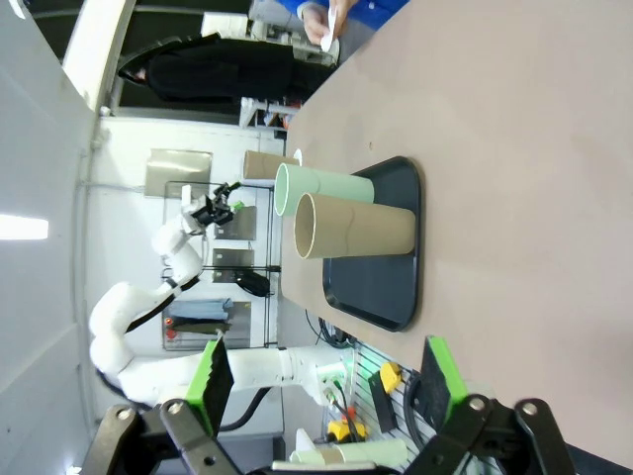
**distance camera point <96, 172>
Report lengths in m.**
around 3.648 m

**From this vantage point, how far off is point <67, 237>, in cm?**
around 320.6 cm

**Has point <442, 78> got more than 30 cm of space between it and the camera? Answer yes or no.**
yes

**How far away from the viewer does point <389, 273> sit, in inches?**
around 22.0 in

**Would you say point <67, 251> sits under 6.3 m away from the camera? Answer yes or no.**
yes

